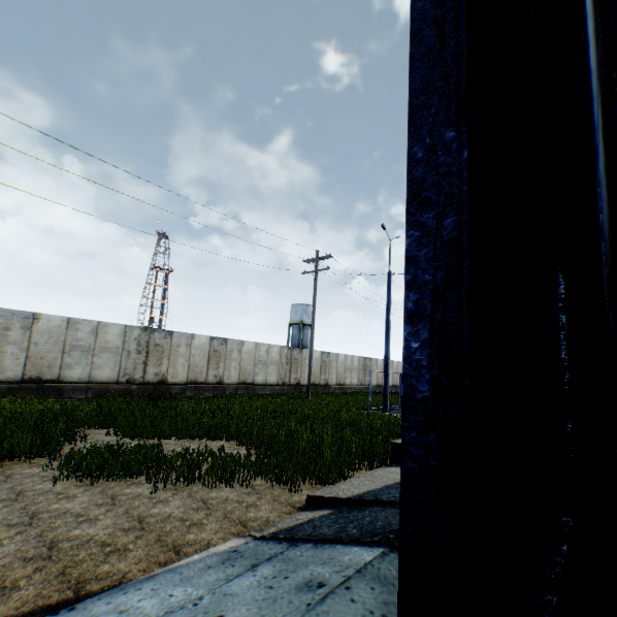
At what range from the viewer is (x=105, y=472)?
581 cm

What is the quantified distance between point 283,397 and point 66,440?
447 inches

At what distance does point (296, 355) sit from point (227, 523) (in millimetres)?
21400

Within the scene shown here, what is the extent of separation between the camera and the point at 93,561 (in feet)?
11.4

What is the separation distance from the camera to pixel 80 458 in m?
6.23

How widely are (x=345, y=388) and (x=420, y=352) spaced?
30500 mm

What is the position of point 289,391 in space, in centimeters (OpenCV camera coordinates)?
(-143, 638, 2498)

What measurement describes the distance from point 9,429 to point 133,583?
6799 millimetres

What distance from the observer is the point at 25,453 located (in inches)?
262

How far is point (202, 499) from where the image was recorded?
5273 millimetres

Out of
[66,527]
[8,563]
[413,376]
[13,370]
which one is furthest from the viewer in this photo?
[13,370]

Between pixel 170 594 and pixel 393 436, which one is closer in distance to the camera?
pixel 170 594

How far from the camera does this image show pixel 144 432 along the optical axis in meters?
9.12

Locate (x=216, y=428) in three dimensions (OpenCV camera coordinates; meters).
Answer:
(-2.77, 3.63, 9.80)

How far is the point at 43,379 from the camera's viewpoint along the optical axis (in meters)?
13.9

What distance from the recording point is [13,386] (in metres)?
13.1

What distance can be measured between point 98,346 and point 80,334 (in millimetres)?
905

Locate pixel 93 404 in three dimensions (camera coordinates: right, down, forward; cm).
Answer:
(-760, 344, 1150)

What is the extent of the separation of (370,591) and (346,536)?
1217 mm

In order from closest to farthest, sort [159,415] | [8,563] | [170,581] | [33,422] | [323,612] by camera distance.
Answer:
1. [323,612]
2. [170,581]
3. [8,563]
4. [33,422]
5. [159,415]

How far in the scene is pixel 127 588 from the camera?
3.02 m

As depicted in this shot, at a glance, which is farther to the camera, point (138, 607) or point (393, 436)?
point (393, 436)

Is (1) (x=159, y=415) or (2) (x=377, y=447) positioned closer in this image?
(2) (x=377, y=447)
